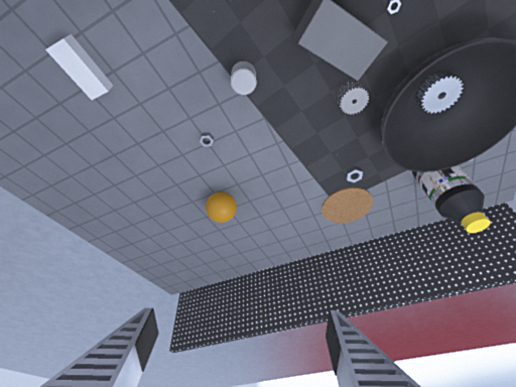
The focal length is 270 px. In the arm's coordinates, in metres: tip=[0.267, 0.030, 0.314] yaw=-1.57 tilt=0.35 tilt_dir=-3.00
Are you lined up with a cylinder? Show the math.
Cylinder: at (243, 78)
Spot straight below the gripper: (243, 84)
Error right in the image ≈ 0.000 m
Error up in the image ≈ 0.008 m
Image right, in the arm's axes = (cos(yaw), sin(yaw)) = (cos(-1.57), sin(-1.57)) = (0.001, -1.000)
Image up, in the arm's axes = (-sin(yaw), cos(yaw)) = (1.000, 0.001)
Move = error right · image right + error up · image up = 0.000 · (0.001, -1.000) + 0.008 · (1.000, 0.001) = (0.008, 0.000) m
New position = tip + move = (0.267, 0.030) + (0.008, 0.000) = (0.275, 0.030) m
Length of the move = √(0.008² + 0.000²) = 0.008 m
Lined up (within 0.02 m)? 0.008 < 0.02, so yes
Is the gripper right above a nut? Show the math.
Nut: at (207, 136)
Spot straight below the gripper: (243, 84)
Error right in the image ≈ -0.060 m
Error up in the image ≈ -0.088 m
Image right, in the arm's axes = (cos(yaw), sin(yaw)) = (cos(-1.57), sin(-1.57)) = (0.001, -1.000)
Image up, in the arm's axes = (-sin(yaw), cos(yaw)) = (1.000, 0.001)
Move = error right · image right + error up · image up = -0.060 · (0.001, -1.000) + (-0.088) · (1.000, 0.001) = (-0.088, 0.060) m
New position = tip + move = (0.267, 0.030) + (-0.088, 0.060) = (0.179, 0.090) m
Length of the move = √((-0.088)² + 0.060²) = 0.107 m
Lined up (within 0.02 m)? 0.107 ≥ 0.02, so no
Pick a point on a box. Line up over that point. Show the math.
Box: at (339, 37)
Spot straight below the gripper: (243, 84)
Error right in the image ≈ 0.108 m
Error up in the image ≈ 0.054 m
Image right, in the arm's axes = (cos(yaw), sin(yaw)) = (cos(-1.57), sin(-1.57)) = (0.001, -1.000)
Image up, in the arm's axes = (-sin(yaw), cos(yaw)) = (1.000, 0.001)
Move = error right · image right + error up · image up = 0.108 · (0.001, -1.000) + 0.054 · (1.000, 0.001) = (0.054, -0.108) m
New position = tip + move = (0.267, 0.030) + (0.054, -0.108) = (0.321, -0.078) m
Length of the move = √(0.054² + (-0.108)²) = 0.121 m
Lined up before moving (within 0.02 m)? 0.121 ≥ 0.02, so no
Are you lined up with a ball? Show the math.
Ball: at (221, 207)
Spot straight below the gripper: (243, 84)
Error right in the image ≈ -0.047 m
Error up in the image ≈ -0.207 m
Image right, in the arm's axes = (cos(yaw), sin(yaw)) = (cos(-1.57), sin(-1.57)) = (0.001, -1.000)
Image up, in the arm's axes = (-sin(yaw), cos(yaw)) = (1.000, 0.001)
Move = error right · image right + error up · image up = -0.047 · (0.001, -1.000) + (-0.207) · (1.000, 0.001) = (-0.207, 0.047) m
New position = tip + move = (0.267, 0.030) + (-0.207, 0.047) = (0.060, 0.077) m
Length of the move = √((-0.207)² + 0.047²) = 0.212 m
Lined up (within 0.02 m)? 0.212 ≥ 0.02, so no
